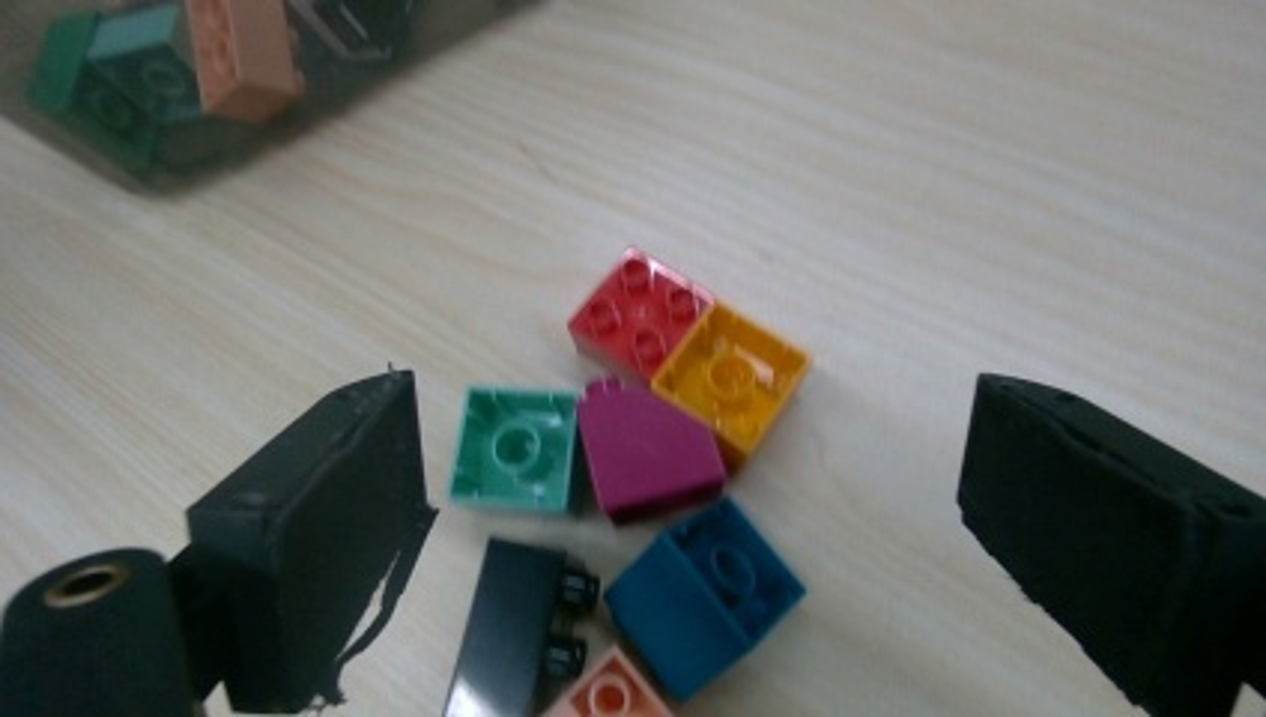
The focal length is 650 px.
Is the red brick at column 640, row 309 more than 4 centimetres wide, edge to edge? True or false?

False.

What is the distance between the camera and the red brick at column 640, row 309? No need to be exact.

19 centimetres.

